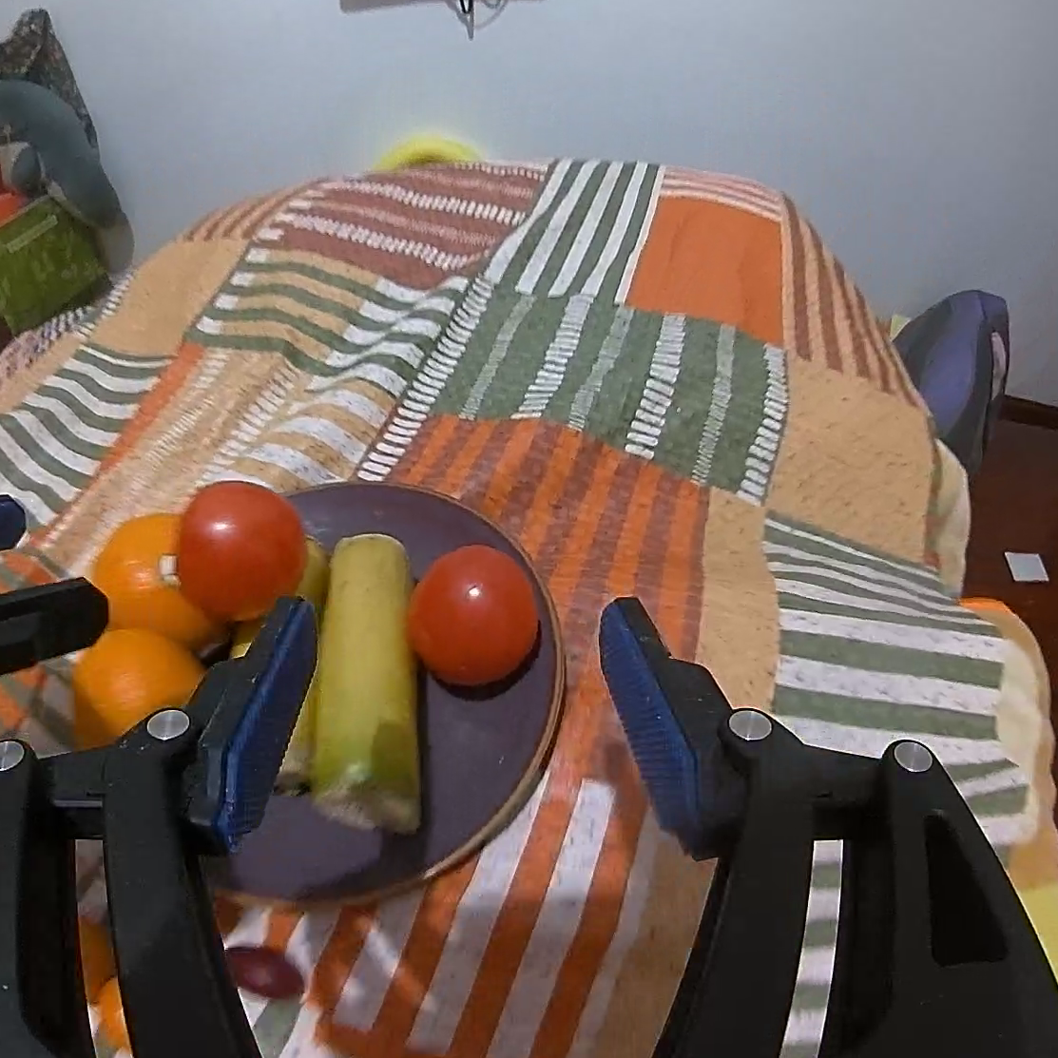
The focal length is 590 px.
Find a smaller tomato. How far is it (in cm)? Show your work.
Location: (473, 616)
Endpoints: (468, 545), (477, 686)
Span in the image = √((477 - 468)² + (686 - 545)²) = 141 px
Real span ≈ 5.0 cm
Distance = focal length · real span / span in the image = 590 · 5.0 / 141 = 20.9 cm
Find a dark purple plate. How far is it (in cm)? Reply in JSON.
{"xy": [528, 750], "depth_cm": 17.6}
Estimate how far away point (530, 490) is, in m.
0.295
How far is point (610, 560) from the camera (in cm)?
26.0
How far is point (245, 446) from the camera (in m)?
0.342
